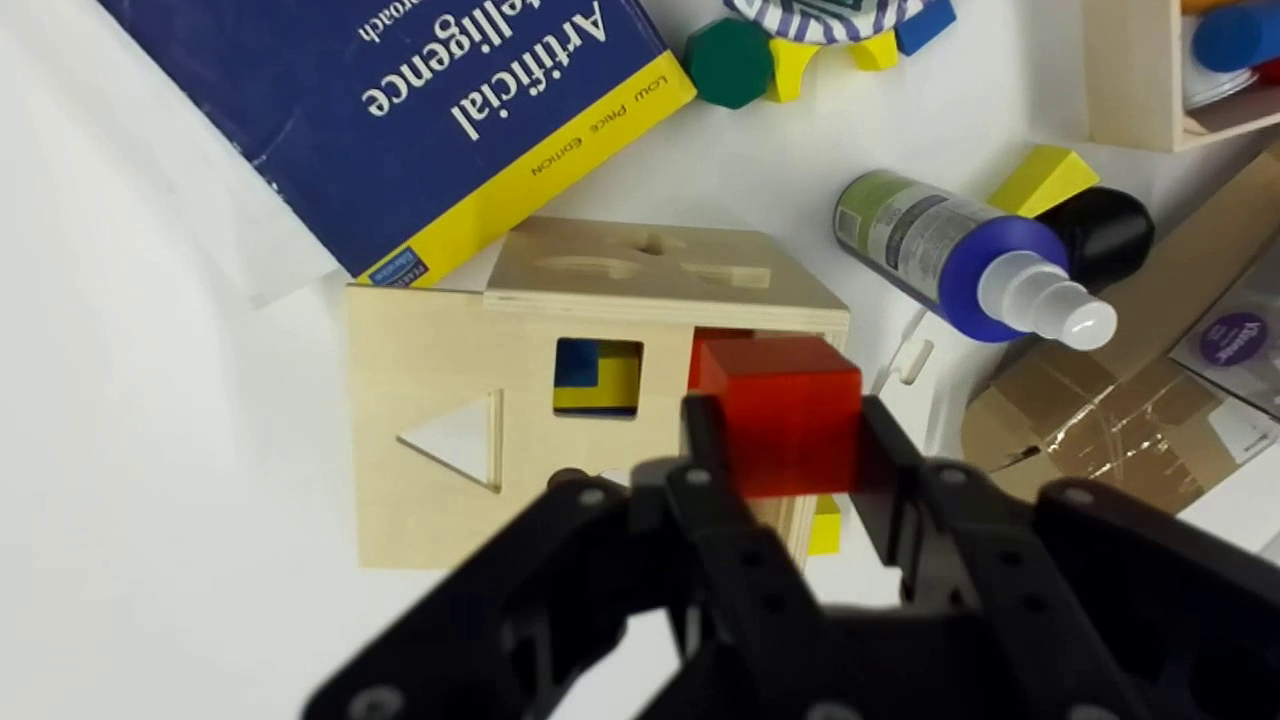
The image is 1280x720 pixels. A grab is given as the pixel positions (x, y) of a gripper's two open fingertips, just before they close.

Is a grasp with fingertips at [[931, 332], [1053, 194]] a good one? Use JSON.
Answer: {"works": false, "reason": "slips"}

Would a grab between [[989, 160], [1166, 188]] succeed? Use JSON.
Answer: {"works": false, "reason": "misses"}

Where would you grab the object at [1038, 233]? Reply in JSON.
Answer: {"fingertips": [[987, 347], [1064, 234]]}

